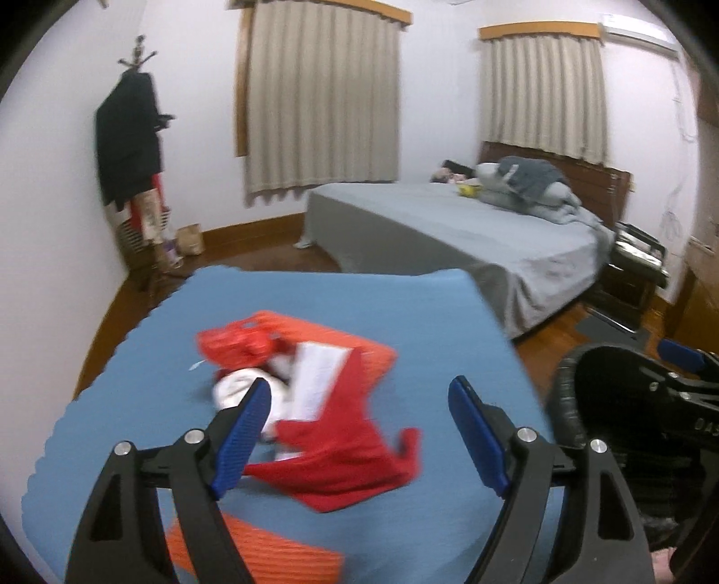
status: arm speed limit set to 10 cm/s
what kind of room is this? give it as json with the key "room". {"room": "bedroom"}
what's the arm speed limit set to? the arm speed limit is set to 10 cm/s.
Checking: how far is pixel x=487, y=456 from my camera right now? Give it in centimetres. About 6.8 cm.
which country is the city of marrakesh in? morocco
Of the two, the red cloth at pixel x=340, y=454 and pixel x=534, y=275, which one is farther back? Pixel x=534, y=275.
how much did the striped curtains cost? can't tell from the photo
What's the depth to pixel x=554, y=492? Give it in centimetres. About 16.1 cm.
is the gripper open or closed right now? the gripper is open, with a wide gap between its fingers.
